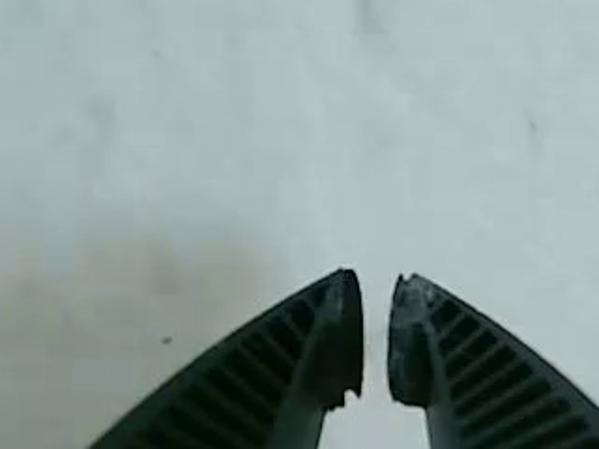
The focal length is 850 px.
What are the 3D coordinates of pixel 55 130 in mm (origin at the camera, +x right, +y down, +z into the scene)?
(-40, -16, 146)

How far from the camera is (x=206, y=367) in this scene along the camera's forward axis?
108 mm

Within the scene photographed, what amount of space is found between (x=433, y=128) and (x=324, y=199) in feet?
0.085

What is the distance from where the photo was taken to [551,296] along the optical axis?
162mm

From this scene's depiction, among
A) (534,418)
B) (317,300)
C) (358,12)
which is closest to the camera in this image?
(534,418)

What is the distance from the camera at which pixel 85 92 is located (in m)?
0.147

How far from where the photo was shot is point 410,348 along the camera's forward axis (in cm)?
11.7

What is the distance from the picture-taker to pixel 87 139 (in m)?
0.146

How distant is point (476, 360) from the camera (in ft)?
0.355

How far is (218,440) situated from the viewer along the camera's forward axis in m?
0.097

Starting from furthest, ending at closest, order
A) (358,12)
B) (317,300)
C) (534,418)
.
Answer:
(358,12) → (317,300) → (534,418)

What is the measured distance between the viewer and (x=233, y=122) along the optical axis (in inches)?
5.99

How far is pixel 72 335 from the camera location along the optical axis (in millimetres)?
143

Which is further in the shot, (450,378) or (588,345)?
(588,345)

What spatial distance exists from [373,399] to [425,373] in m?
0.038

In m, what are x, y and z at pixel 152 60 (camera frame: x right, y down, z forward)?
(-0.025, -0.028, 0.150)

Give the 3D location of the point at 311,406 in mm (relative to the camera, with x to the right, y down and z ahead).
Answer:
(2, 24, 113)

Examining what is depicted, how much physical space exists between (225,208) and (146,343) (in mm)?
26

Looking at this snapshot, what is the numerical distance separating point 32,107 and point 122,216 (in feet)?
0.075

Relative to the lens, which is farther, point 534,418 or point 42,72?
point 42,72

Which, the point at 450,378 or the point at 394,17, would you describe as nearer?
the point at 450,378

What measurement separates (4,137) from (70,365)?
0.038 meters

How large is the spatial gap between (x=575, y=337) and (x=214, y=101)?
8.2 centimetres
